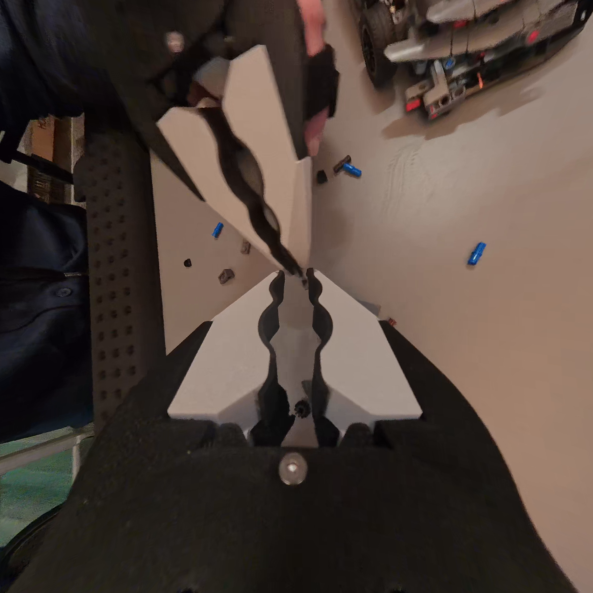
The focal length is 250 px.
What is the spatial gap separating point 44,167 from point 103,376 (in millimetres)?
764

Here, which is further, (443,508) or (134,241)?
(134,241)

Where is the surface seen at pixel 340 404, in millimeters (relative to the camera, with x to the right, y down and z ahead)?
(12, 30, 69)

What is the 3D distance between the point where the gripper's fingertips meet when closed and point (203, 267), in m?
0.148

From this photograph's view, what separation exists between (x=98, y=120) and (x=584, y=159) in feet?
1.598

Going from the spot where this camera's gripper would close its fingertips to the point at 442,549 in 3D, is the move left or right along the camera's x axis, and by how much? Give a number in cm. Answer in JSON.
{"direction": "right", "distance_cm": 2.3}

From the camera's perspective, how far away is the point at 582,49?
156 mm

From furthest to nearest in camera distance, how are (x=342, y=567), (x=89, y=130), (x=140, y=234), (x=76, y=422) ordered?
(x=76, y=422) → (x=89, y=130) → (x=140, y=234) → (x=342, y=567)

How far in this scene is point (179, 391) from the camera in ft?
0.223

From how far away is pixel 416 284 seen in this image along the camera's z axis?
0.598ft

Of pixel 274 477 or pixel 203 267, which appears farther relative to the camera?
pixel 203 267

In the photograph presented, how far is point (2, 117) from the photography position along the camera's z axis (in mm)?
291

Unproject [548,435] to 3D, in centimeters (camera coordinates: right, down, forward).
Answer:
(15.0, 8.2, 14.7)

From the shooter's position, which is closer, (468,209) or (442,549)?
(442,549)

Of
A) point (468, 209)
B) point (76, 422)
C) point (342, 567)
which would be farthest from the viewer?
point (76, 422)

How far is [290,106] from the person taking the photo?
10.1cm

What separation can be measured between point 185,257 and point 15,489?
2.533m

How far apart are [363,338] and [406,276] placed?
119 millimetres

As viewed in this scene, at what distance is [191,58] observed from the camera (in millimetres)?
104

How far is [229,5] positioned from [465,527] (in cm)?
15.9

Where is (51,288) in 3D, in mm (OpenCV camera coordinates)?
(-289, -9, 294)

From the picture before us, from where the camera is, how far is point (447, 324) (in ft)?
0.567

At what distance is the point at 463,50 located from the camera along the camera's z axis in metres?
0.149

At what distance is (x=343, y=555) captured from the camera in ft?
0.129

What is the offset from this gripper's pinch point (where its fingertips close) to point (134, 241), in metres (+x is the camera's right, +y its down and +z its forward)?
(-0.183, -0.047, 0.128)

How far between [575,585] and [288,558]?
219 mm

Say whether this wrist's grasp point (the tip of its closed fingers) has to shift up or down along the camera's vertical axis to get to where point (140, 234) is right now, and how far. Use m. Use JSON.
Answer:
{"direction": "up", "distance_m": 0.055}
